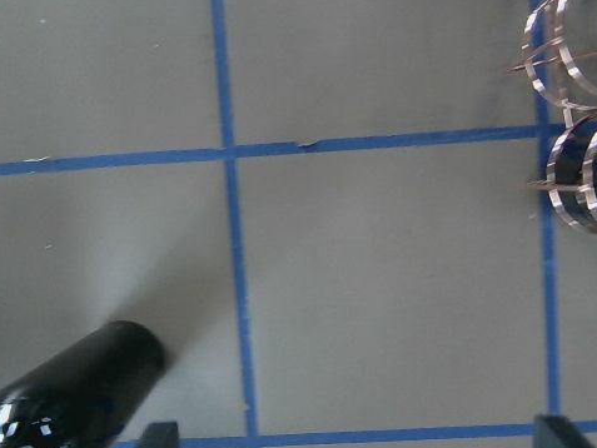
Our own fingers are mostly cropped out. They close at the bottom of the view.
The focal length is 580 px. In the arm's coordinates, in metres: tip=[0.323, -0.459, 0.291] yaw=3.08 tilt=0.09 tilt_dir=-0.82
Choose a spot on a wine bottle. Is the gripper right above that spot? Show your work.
Wine bottle: at (40, 434)
Going straight down, the gripper lands at: (350, 278)
Gap right in the image ≈ -0.160 m
Gap up in the image ≈ -0.056 m
Image right, in the arm's axes = (cos(yaw), sin(yaw)) = (cos(3.08), sin(3.08)) = (-0.998, 0.062)
Image up, in the arm's axes = (-sin(yaw), cos(yaw)) = (-0.062, -0.998)
Move = gap right · image right + gap up · image up = -0.160 · (-0.998, 0.062) + (-0.056) · (-0.062, -0.998) = (0.163, 0.046) m
New position = tip + move = (0.323, -0.459) + (0.163, 0.046) = (0.486, -0.413) m
Distance to move = √(0.163² + 0.046²) = 0.169 m
Lined up (within 0.02 m)? 0.169 ≥ 0.02, so no
